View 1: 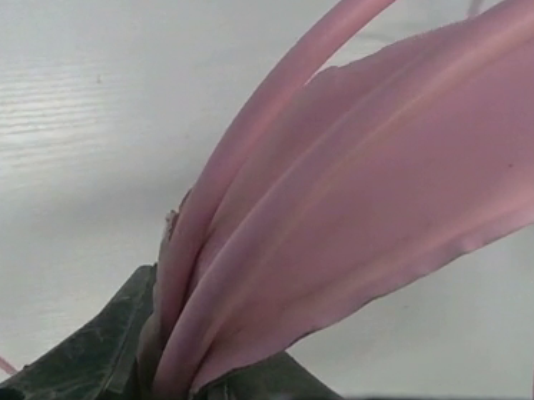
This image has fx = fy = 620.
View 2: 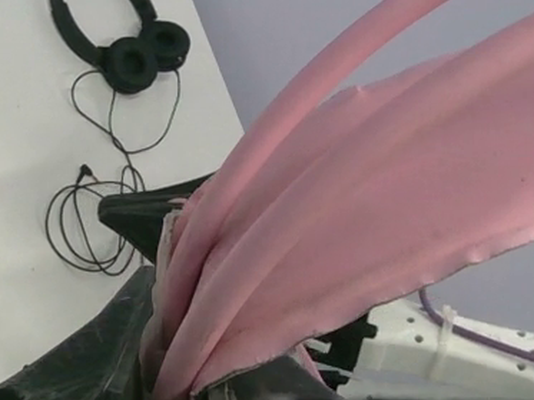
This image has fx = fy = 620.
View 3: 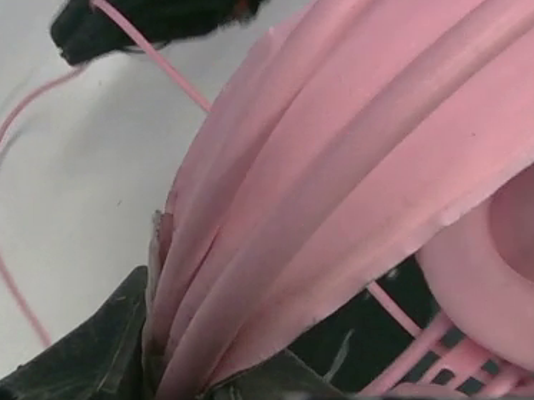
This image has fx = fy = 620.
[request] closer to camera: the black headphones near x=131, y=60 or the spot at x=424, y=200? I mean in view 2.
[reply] The spot at x=424, y=200 is closer to the camera.
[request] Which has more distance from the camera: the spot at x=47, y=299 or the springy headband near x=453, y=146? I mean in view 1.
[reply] That would be the spot at x=47, y=299.
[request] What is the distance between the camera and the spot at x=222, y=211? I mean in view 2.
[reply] Somewhere near 96 mm.
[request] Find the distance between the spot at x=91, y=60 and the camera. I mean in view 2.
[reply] That's 729 mm.
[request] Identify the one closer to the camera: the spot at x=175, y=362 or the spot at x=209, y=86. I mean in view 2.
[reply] Closer: the spot at x=175, y=362
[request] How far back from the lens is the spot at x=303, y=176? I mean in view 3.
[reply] 89 mm.
